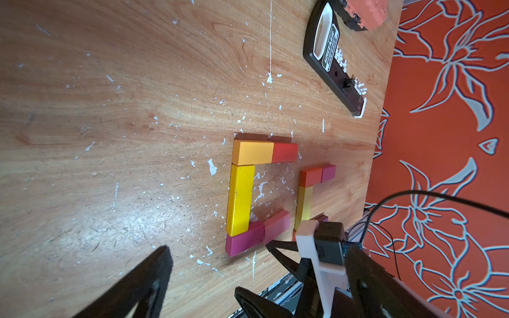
- So if I just push forward from here, do I pass within 3 centimeters of the red block seen at [285, 152]?
- No
- Is the fingertip distance to the orange block seen at [251, 152] shorter than 30 centimeters?
- Yes
- Give the along-axis distance from the fingertip plane to the red block seen at [285, 152]. Round it. Reply in plain English.
- The red block seen at [285, 152] lies ahead of the gripper tips, along the gripper axis, by 19 centimeters.
